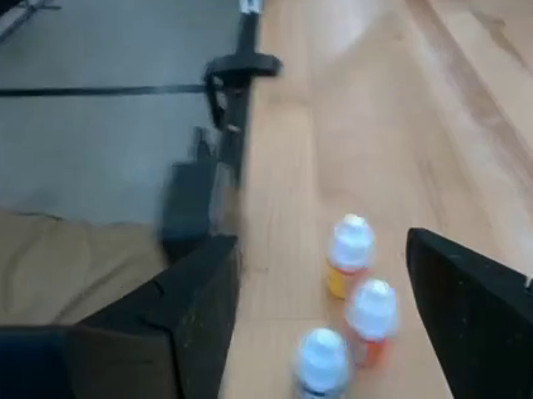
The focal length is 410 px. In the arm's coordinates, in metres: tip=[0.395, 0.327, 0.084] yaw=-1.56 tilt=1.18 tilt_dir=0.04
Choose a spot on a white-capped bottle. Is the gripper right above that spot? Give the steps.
White-capped bottle: pixel (350, 259)
Going straight down, the gripper lands at: (328, 320)
Gap right in the image ≈ 0.011 m
Gap up in the image ≈ 0.034 m
Image right, in the arm's axes = (cos(yaw), sin(yaw)) = (cos(-1.56), sin(-1.56)) = (0.011, -1.000)
Image up, in the arm's axes = (-sin(yaw), cos(yaw)) = (1.000, 0.011)
Move = gap right · image right + gap up · image up = 0.011 · (0.011, -1.000) + 0.034 · (1.000, 0.011) = (0.034, -0.011) m
Target = tip + move = (0.395, 0.327) + (0.034, -0.011) = (0.429, 0.316) m
Distance to move = √(0.034² + (-0.011)²) = 0.036 m
Lined up (within 0.02 m)? 0.036 ≥ 0.02, so no
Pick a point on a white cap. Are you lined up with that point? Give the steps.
White cap: pixel (373, 316)
Going straight down, the gripper lands at: (328, 320)
Gap right in the image ≈ 0.016 m
Gap up in the image ≈ 0.006 m
Image right, in the arm's axes = (cos(yaw), sin(yaw)) = (cos(-1.56), sin(-1.56)) = (0.011, -1.000)
Image up, in the arm's axes = (-sin(yaw), cos(yaw)) = (1.000, 0.011)
Move = gap right · image right + gap up · image up = 0.016 · (0.011, -1.000) + 0.006 · (1.000, 0.011) = (0.006, -0.016) m
Target = tip + move = (0.395, 0.327) + (0.006, -0.016) = (0.401, 0.311) m
Distance to move = √(0.006² + (-0.016)²) = 0.017 m
Lined up (within 0.02 m)? 0.017 < 0.02, so yes
